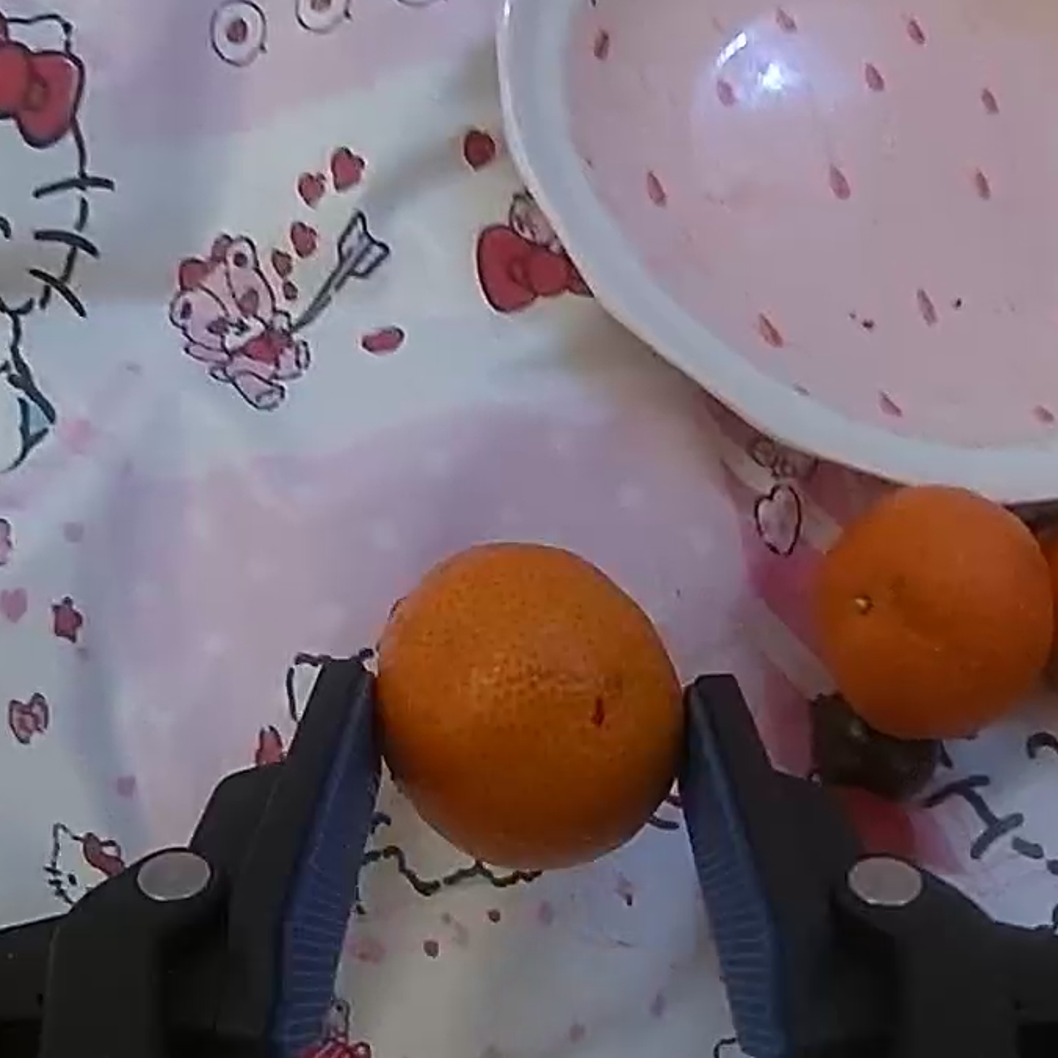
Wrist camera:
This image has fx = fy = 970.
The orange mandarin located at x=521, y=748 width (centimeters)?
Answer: 4.0 centimeters
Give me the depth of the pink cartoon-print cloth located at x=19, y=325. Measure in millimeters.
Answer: 192 millimeters
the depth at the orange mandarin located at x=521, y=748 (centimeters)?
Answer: 10.4 centimeters
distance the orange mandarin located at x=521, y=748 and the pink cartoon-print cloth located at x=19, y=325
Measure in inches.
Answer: 6.1 inches
